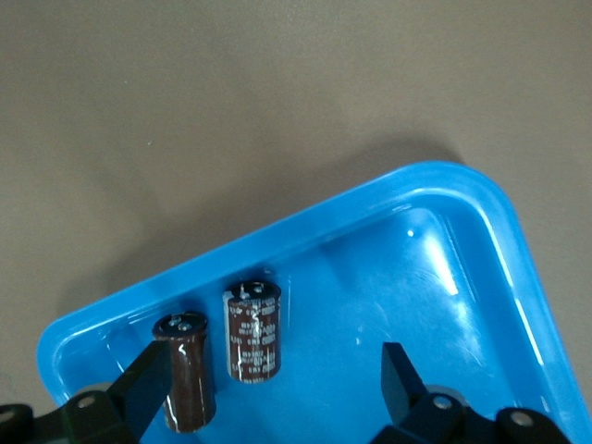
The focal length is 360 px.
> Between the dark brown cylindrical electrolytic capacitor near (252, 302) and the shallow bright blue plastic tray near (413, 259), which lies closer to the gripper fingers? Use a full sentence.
Of the dark brown cylindrical electrolytic capacitor near (252, 302) and the shallow bright blue plastic tray, the manipulator's fingertips sit nearer to the dark brown cylindrical electrolytic capacitor.
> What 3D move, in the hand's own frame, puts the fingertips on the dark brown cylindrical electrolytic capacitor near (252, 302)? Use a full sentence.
It's 1.2 cm to the left, 2.4 cm up and 1.1 cm forward in the gripper's frame.
